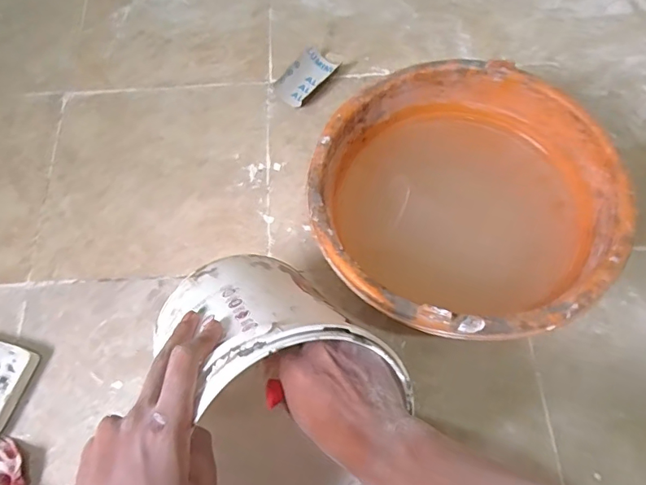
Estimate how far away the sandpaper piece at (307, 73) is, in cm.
70.8
